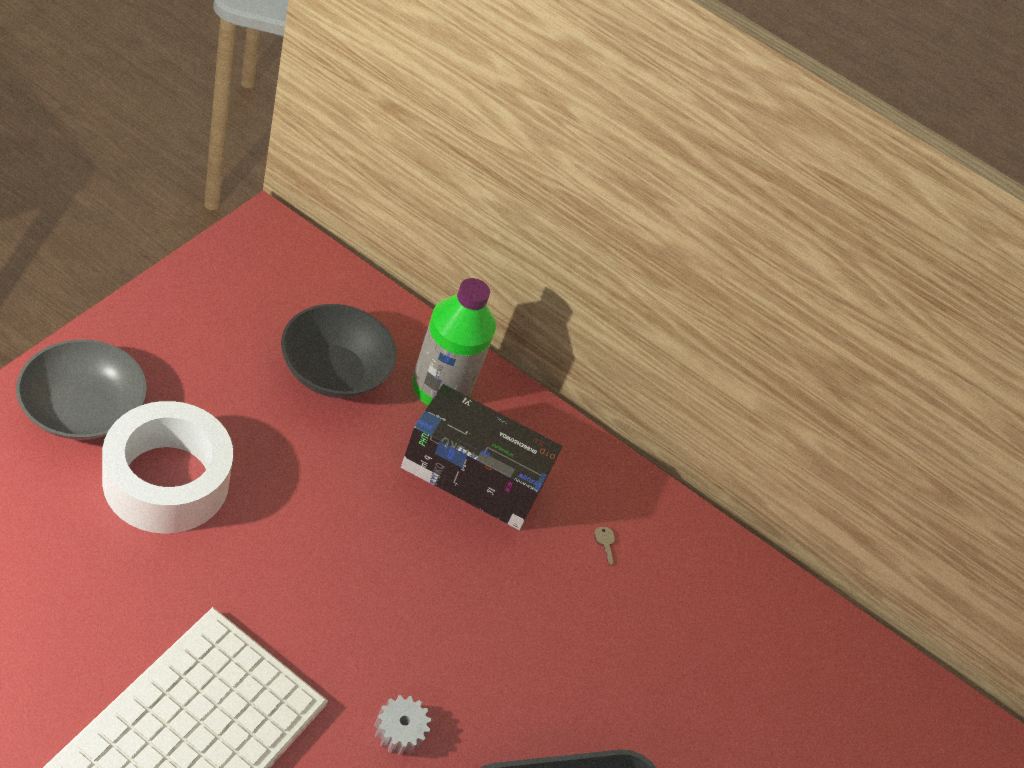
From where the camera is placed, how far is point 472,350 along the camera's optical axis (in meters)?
1.187

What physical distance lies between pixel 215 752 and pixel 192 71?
6.212 feet

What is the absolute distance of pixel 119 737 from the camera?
0.956 metres

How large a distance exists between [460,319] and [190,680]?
41.4cm

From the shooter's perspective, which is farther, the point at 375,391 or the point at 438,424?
the point at 375,391

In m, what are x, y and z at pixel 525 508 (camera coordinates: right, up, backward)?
(0.013, -0.120, -1.162)

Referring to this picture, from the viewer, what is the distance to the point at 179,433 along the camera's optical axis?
1.130m

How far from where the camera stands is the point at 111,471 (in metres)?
1.061

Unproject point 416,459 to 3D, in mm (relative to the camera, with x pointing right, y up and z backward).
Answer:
(-93, -74, -1180)

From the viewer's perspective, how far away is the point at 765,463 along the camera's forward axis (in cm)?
121.6

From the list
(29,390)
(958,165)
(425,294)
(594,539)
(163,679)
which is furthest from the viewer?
(425,294)

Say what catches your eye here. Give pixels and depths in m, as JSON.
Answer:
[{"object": "bowl", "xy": [338, 350], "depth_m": 1.267}]

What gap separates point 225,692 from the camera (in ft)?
3.271

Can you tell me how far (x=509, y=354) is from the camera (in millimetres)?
1337

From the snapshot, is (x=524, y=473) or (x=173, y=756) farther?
(x=524, y=473)

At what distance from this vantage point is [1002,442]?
1046mm

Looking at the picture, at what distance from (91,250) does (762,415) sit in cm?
143.9

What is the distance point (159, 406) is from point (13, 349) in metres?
1.025
